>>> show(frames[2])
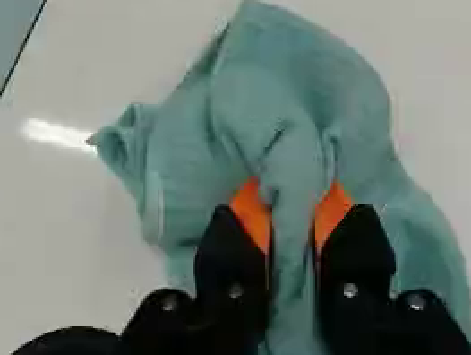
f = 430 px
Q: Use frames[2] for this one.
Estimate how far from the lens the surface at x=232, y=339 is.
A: 119 millimeters
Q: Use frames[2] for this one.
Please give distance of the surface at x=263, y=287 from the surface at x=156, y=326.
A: 31 millimeters
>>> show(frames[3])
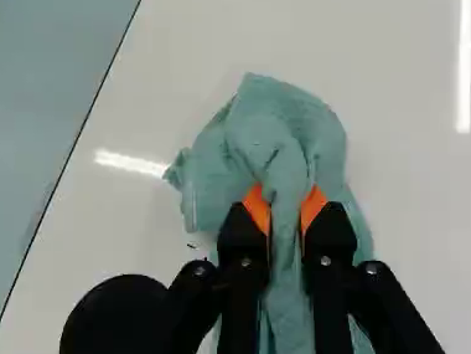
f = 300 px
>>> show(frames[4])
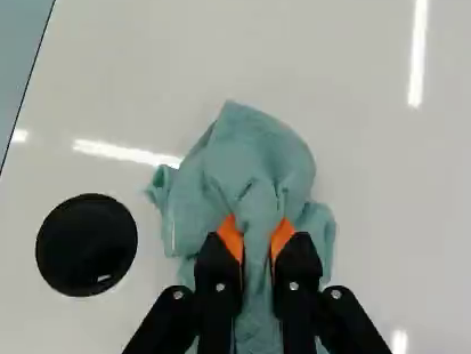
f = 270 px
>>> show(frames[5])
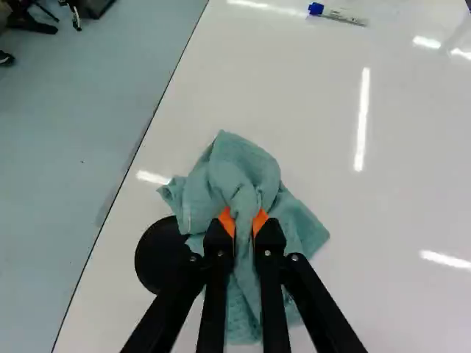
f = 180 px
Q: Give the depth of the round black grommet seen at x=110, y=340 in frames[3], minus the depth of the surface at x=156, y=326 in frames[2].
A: 120 millimeters
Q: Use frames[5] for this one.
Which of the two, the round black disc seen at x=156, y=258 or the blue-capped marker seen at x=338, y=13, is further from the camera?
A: the blue-capped marker
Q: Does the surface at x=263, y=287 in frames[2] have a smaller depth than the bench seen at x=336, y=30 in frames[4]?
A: yes
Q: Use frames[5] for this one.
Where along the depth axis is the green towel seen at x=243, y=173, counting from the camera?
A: 156 millimeters
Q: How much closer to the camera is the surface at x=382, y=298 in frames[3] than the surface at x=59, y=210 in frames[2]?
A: 131 millimeters
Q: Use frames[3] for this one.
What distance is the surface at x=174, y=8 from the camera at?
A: 324 millimeters
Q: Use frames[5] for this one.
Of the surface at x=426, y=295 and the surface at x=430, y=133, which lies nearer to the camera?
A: the surface at x=426, y=295
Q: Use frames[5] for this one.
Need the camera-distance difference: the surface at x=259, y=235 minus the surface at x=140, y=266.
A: -81 millimeters
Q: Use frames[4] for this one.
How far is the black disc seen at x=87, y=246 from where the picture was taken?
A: 252 millimeters
